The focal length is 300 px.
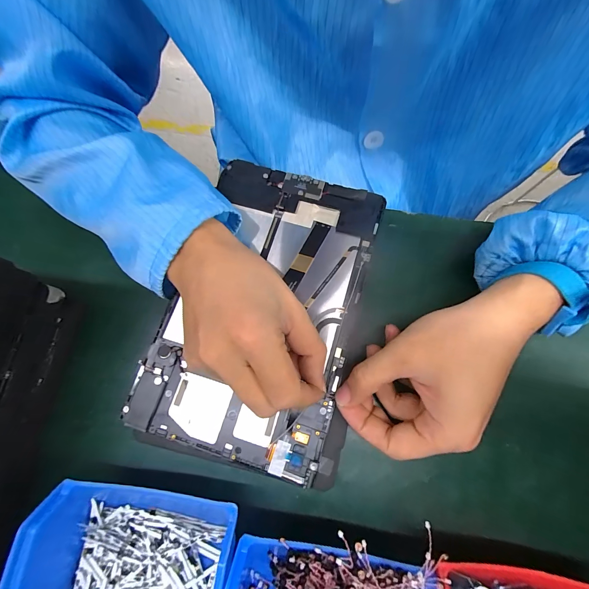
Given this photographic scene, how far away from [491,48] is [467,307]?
19.5cm

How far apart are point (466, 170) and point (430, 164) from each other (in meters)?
0.039

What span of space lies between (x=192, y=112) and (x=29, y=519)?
1.321 meters

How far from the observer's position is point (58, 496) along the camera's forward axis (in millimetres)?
195

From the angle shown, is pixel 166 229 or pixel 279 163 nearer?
pixel 166 229

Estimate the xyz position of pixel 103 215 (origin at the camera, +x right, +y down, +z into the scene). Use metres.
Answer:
(-0.147, -0.061, 0.229)

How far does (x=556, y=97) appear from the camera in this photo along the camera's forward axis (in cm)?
21.0

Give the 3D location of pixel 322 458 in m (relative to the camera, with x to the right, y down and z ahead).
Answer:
(0.020, 0.119, 0.217)

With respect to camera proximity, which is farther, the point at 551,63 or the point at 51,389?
the point at 51,389

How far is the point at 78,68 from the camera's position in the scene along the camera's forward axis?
0.226 metres

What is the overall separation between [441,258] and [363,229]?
3.15 inches

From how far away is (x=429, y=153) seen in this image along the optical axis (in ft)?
1.015

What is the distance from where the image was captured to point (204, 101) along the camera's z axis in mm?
1179

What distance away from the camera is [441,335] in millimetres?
186

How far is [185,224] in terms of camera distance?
205 millimetres

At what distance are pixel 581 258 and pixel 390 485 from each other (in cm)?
20.6

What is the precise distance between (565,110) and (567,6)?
59 mm

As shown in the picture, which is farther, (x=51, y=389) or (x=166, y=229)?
(x=51, y=389)

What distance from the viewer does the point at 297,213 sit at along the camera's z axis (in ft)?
0.880

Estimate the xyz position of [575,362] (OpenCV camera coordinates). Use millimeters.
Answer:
(246, 60, 261)

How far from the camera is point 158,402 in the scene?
227 mm
